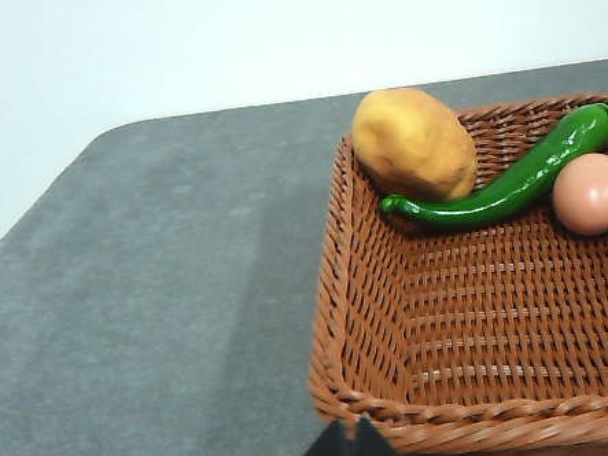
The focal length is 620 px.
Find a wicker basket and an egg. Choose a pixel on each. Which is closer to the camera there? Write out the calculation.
Wicker basket: pixel (522, 349), depth ~ 29.8 cm
Egg: pixel (592, 191), depth ~ 34.7 cm
Depths: 29.8 < 34.7
Answer: wicker basket
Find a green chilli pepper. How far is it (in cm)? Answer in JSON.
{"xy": [582, 132], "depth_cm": 38.4}
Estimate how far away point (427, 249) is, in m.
0.381
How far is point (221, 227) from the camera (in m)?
0.465
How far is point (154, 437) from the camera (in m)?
0.292
